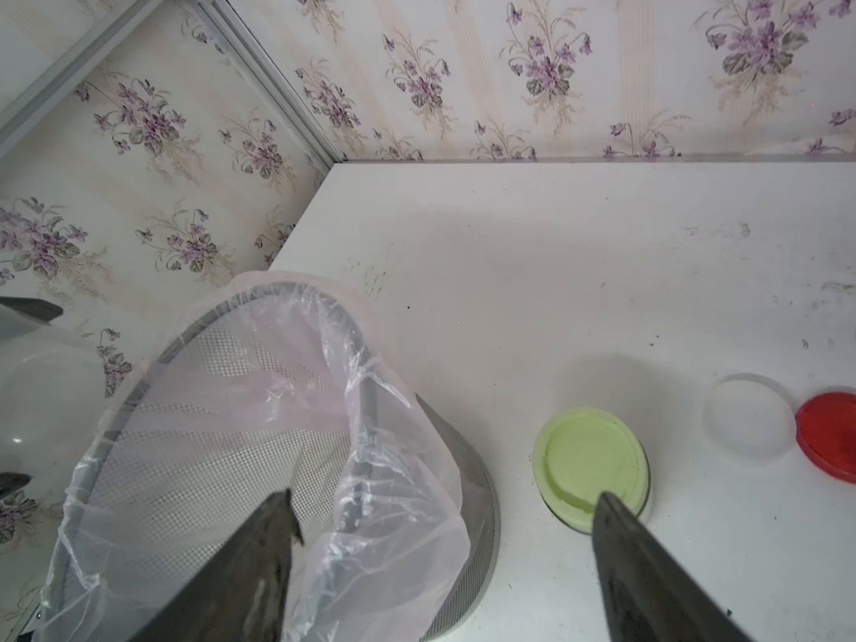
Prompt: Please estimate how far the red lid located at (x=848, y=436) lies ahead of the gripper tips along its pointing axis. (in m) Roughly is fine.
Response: Looks like 0.17 meters.

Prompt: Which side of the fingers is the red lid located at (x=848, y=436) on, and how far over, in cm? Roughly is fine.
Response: Around 32 centimeters to the right.

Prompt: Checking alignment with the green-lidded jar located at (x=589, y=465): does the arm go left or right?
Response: It's right for the green-lidded jar located at (x=589, y=465).

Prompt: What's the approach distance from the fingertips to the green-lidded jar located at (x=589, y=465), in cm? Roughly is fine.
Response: 15 centimeters more.

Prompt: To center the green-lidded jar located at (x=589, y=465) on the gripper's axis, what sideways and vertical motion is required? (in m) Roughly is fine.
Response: The gripper should go 0.11 meters to the right and 0.16 meters down.

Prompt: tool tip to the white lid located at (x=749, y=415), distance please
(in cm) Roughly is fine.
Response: approx 38 centimeters

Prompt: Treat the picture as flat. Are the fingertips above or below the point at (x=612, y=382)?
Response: The fingertips appear below the point at (x=612, y=382) in the picture.

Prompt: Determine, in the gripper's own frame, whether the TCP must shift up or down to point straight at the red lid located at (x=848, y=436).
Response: In the gripper frame, the vertical direction toward the red lid located at (x=848, y=436) is down.

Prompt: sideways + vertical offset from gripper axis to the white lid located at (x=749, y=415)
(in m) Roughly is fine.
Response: The sideways and vertical offset from the gripper's axis to the white lid located at (x=749, y=415) is 0.27 meters to the right and 0.16 meters down.

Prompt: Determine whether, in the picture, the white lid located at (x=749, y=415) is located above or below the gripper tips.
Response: In the picture, the white lid located at (x=749, y=415) is above the gripper tips.

